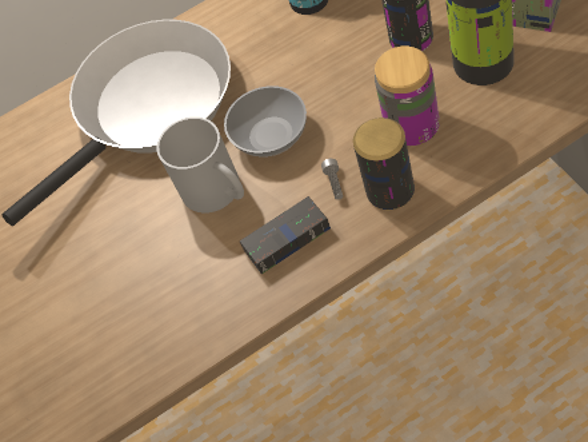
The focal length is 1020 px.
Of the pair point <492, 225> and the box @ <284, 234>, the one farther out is point <492, 225>.
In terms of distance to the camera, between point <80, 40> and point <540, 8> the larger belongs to point <80, 40>.
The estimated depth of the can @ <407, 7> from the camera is 4.6 ft.
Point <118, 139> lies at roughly 4.9 ft from the camera.
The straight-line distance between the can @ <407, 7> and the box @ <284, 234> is 1.2 ft.
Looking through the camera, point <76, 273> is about 4.6 ft away.
